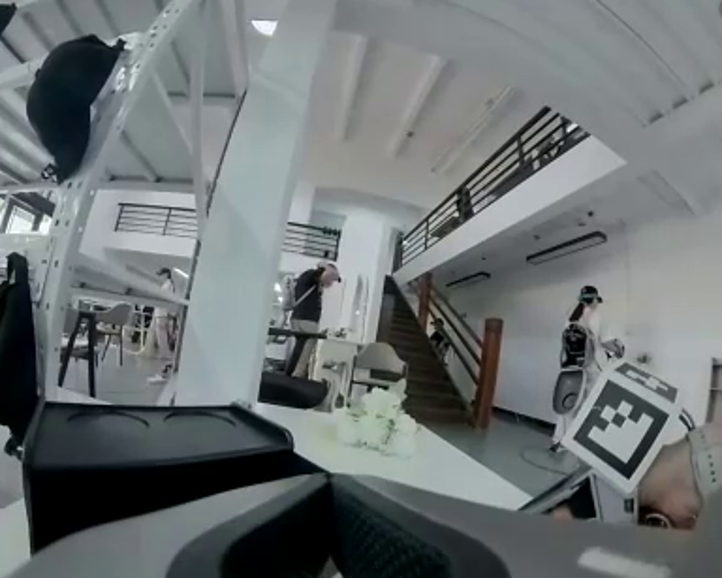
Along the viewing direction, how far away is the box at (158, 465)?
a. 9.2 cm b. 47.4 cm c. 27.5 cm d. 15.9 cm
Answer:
d. 15.9 cm
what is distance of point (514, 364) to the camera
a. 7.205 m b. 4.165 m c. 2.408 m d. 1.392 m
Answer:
b. 4.165 m
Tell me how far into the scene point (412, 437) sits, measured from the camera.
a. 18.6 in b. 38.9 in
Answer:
a. 18.6 in
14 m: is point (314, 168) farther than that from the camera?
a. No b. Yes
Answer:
a. No
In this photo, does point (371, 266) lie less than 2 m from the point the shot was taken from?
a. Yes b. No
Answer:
b. No
